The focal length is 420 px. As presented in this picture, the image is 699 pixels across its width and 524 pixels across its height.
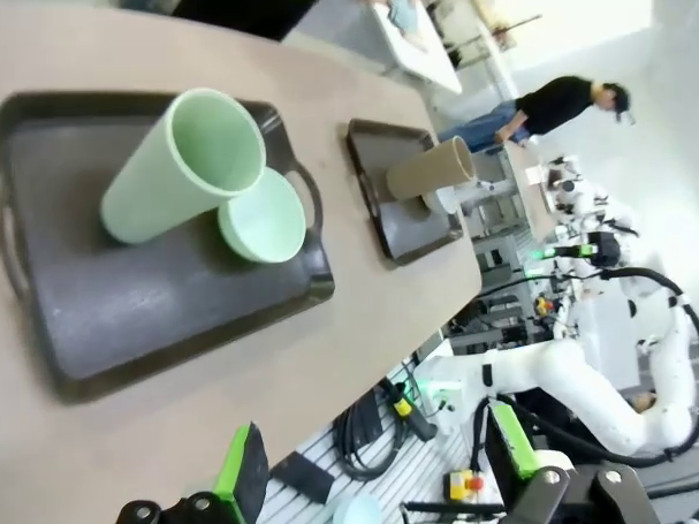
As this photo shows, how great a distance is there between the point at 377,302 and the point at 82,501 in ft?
1.73

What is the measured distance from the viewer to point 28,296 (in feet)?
0.88

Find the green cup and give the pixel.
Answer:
(184, 164)

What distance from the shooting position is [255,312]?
18.84 inches

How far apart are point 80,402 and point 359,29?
3.50m

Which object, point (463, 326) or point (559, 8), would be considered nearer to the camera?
point (463, 326)

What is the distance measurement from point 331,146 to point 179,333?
0.43m

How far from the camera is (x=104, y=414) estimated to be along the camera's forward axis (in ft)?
1.02

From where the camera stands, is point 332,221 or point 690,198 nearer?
point 332,221

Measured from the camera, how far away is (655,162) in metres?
3.63

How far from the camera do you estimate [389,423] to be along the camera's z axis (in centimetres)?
88.1

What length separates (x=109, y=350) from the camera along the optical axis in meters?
0.33

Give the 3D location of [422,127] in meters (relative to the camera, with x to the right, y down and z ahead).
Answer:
(0.193, -0.360, 1.070)

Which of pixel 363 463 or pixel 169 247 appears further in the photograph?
pixel 363 463

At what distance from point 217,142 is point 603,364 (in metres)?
2.45

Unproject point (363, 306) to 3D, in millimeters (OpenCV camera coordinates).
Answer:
(22, 71, 660)

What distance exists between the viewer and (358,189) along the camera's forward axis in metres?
0.74

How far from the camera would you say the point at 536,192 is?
2.46 metres
